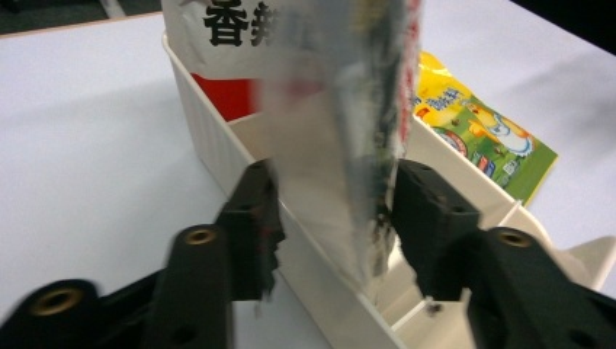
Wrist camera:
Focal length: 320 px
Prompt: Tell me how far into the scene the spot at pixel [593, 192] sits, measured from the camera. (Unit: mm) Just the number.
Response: 295

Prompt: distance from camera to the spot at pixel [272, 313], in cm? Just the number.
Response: 18.3

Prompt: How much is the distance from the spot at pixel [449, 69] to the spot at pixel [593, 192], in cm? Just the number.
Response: 19.8

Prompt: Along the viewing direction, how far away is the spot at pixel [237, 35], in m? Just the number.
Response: 0.181

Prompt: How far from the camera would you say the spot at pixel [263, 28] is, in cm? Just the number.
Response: 18.3

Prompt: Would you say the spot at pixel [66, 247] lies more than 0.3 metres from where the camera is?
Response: no

